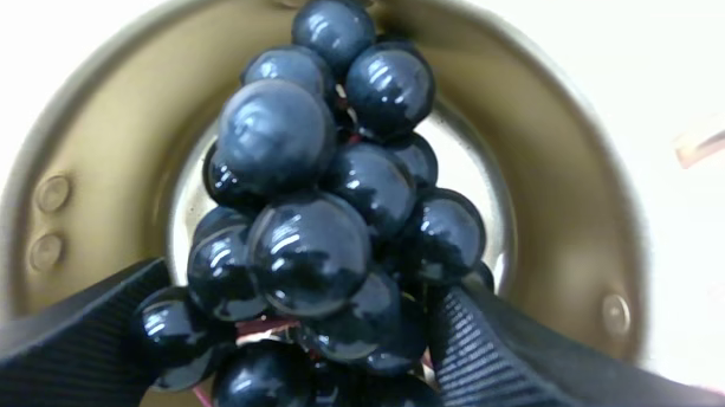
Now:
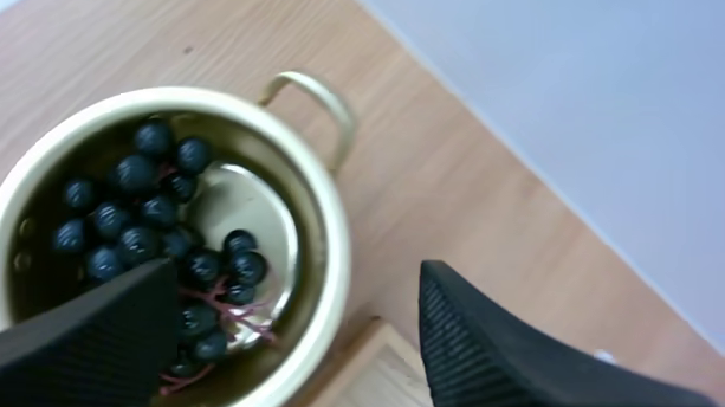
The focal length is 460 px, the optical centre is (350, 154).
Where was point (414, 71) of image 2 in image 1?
out of view
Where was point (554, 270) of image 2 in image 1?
out of view
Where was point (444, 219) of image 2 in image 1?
out of view
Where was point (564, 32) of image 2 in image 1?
out of view
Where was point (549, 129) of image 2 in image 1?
out of view
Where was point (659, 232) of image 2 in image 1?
out of view
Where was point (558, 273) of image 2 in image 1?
out of view
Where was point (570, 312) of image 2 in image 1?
out of view
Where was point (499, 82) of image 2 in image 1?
out of view
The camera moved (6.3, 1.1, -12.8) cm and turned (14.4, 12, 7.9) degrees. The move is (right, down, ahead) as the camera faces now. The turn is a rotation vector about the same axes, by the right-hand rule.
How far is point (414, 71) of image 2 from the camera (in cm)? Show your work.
Match in image 1: out of view, so can't triangulate
Estimated depth ≈ 33.2 cm
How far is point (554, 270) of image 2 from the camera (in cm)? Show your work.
Match in image 1: out of view, so can't triangulate
Estimated depth ≈ 31.2 cm
